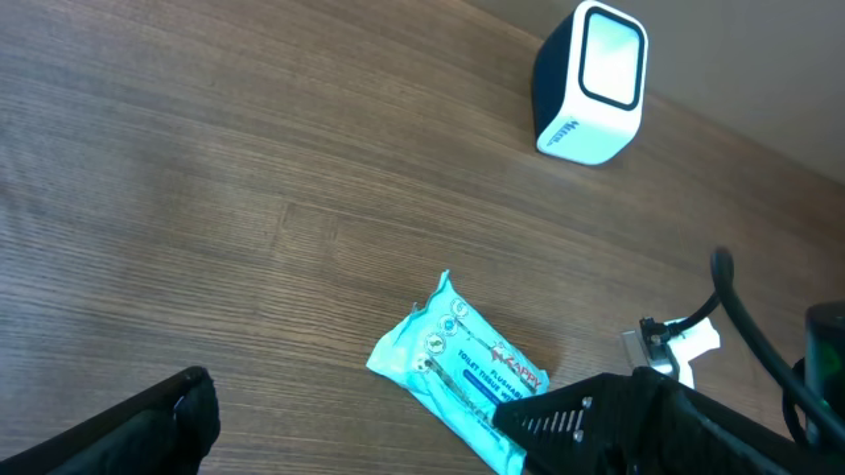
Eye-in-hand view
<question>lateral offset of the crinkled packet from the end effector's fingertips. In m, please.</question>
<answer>0.014 meters to the right</answer>
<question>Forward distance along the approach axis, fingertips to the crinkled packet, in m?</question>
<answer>about 0.148 meters</answer>
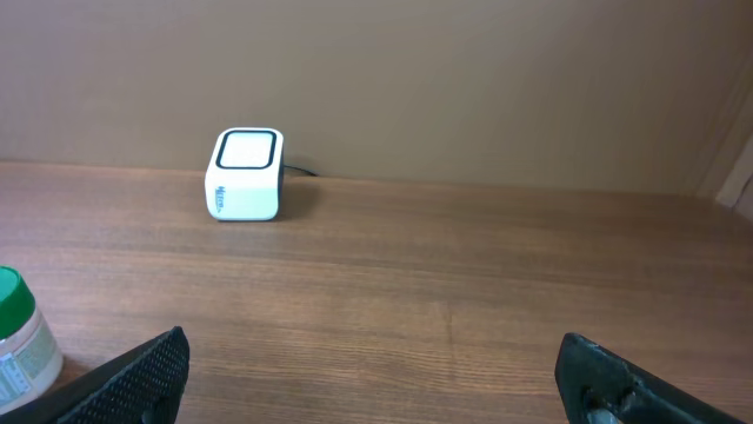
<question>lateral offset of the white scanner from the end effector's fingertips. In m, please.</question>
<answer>0.165 meters to the left</answer>
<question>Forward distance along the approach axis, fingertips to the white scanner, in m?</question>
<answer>about 0.384 meters</answer>
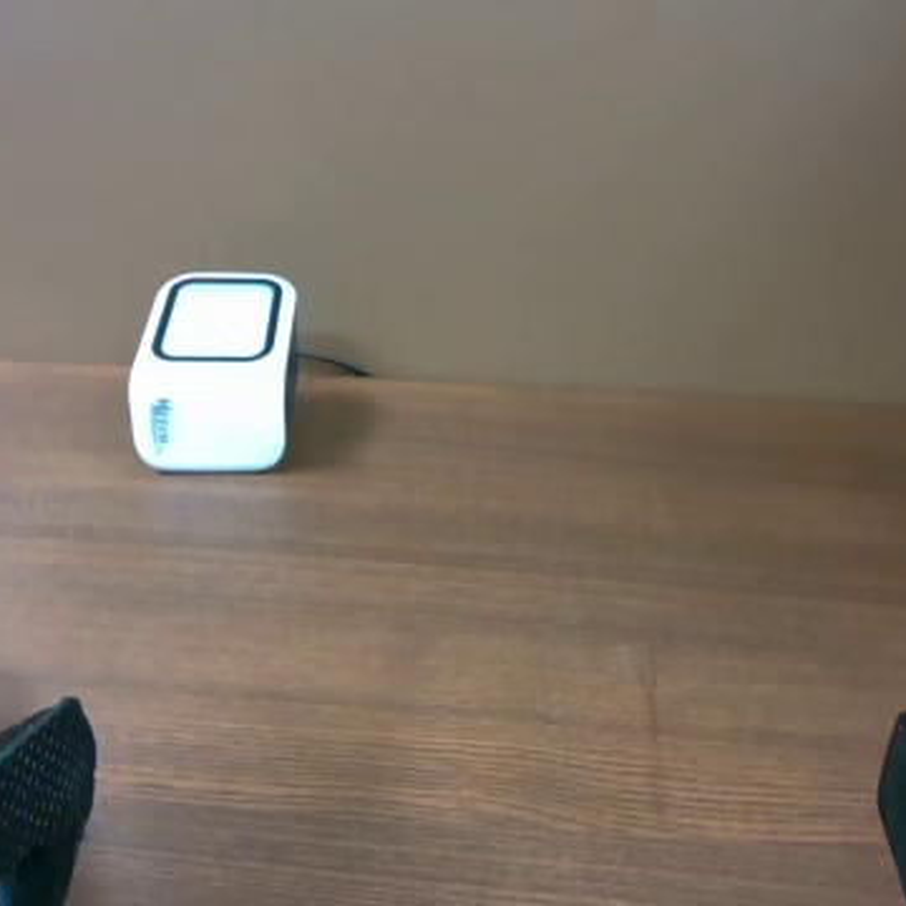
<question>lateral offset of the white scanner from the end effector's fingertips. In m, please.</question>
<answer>0.165 meters to the left</answer>
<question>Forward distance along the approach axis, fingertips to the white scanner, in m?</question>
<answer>about 0.384 meters</answer>
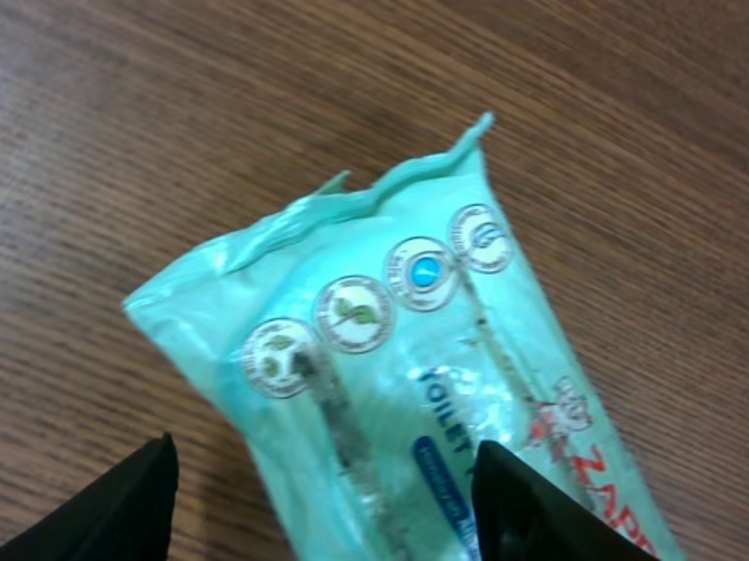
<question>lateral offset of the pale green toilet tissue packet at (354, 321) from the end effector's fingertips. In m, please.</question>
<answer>0.006 meters to the right</answer>
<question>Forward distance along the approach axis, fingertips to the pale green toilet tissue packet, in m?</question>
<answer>about 0.009 meters</answer>
